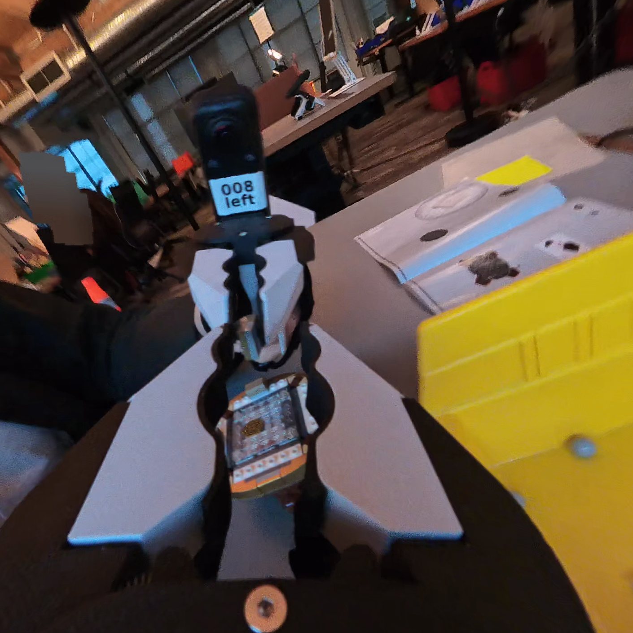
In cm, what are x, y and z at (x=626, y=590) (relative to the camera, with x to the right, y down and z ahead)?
(12.1, 11.1, 14.9)

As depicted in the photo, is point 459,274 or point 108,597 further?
point 459,274

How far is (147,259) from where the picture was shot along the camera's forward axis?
11.794 feet

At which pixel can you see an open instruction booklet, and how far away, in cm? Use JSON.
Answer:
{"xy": [494, 243], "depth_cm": 39.4}

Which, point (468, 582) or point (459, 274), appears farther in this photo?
point (459, 274)

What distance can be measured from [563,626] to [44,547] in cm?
8.1

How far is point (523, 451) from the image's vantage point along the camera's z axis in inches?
8.11

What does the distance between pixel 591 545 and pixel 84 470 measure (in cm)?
20.6

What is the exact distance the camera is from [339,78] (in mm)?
2262

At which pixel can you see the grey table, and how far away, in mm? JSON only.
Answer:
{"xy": [354, 290], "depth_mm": 447}

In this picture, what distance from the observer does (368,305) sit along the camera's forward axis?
0.406 metres

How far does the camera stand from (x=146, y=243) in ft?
11.310

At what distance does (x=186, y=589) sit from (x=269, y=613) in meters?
0.013

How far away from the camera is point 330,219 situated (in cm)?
70.9

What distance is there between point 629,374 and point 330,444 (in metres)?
0.183

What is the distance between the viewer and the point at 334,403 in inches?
3.64

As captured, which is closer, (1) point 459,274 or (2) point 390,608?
(2) point 390,608

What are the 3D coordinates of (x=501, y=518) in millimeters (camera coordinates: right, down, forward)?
(33, 37, 67)

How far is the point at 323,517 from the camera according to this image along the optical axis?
69 millimetres
